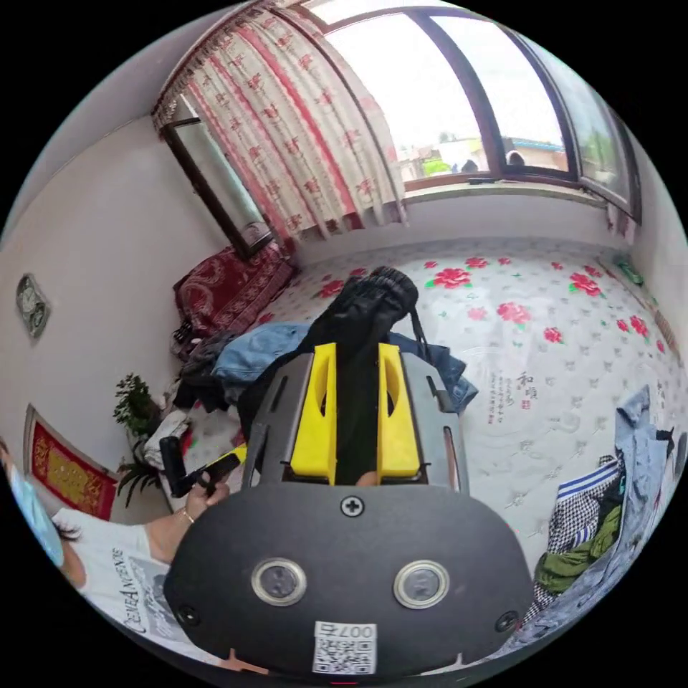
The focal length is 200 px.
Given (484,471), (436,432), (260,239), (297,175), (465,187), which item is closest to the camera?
(436,432)

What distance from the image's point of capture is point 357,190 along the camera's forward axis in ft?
3.147

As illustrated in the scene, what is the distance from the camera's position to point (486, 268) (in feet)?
2.593

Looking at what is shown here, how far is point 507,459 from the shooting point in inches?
13.11

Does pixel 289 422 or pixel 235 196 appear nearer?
pixel 289 422

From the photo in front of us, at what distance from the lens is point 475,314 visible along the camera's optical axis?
2.144 feet

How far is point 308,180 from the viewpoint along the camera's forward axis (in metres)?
0.989

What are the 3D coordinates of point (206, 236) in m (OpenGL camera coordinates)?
(-1.245, 1.024, -1.385)

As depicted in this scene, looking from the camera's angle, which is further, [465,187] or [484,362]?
[465,187]

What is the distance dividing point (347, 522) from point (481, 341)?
0.699m

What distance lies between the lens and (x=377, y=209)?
3.303ft

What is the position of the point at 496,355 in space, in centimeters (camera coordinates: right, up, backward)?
(46.8, -1.5, -51.9)

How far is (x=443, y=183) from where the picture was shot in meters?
0.836

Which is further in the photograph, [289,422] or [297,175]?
[297,175]

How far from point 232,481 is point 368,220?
150.4cm

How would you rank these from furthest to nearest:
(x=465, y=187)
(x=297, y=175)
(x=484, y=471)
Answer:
1. (x=297, y=175)
2. (x=465, y=187)
3. (x=484, y=471)

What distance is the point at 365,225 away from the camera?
1148 mm

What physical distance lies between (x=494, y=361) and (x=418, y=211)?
93.2 centimetres

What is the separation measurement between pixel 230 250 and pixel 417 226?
1306mm

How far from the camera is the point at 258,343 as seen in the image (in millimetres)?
516

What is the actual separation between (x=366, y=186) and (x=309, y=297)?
0.773 meters

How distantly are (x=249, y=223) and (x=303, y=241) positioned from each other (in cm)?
52.4

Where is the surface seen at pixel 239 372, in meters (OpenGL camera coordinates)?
(-0.264, -0.055, -0.458)
